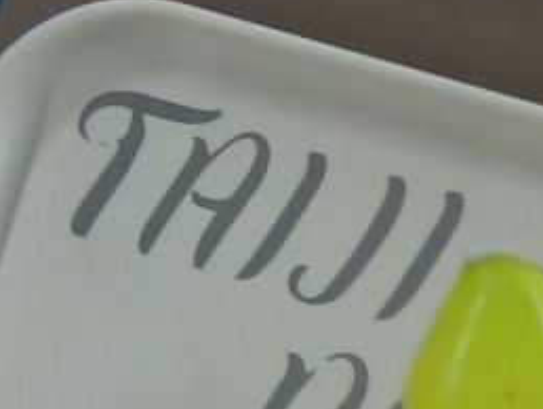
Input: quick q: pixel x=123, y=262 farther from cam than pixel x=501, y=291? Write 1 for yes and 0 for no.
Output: 1
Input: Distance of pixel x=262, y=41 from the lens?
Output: The camera is 19 centimetres from pixel x=262, y=41.
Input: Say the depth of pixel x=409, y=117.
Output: 19 centimetres.
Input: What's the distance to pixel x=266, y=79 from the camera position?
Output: Maybe 20 centimetres.
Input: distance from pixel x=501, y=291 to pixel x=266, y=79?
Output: Roughly 8 centimetres in a straight line.
